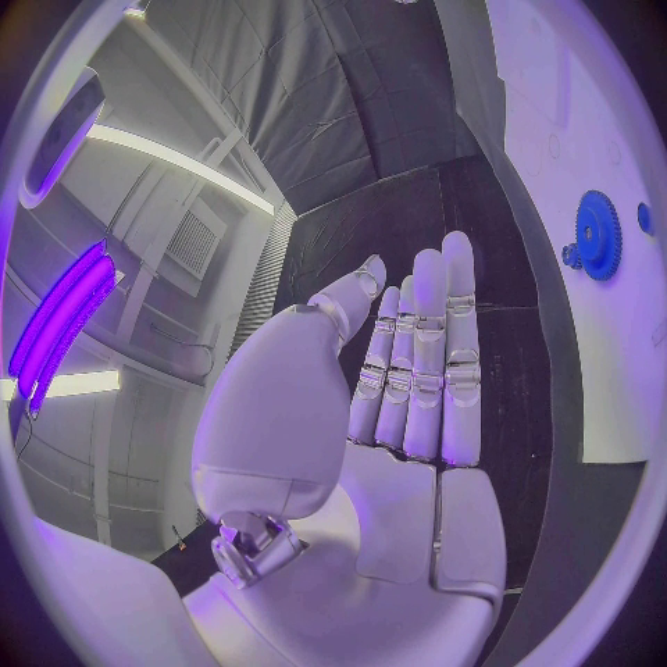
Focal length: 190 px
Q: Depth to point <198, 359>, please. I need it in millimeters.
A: Maybe 1511mm.
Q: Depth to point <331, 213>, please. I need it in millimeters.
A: Maybe 1288mm.
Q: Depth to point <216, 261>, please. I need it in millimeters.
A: Maybe 1741mm.
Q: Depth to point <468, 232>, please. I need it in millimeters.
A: Maybe 698mm.
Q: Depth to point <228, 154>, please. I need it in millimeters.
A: Maybe 1840mm.
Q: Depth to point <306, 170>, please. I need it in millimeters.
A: Maybe 1191mm.
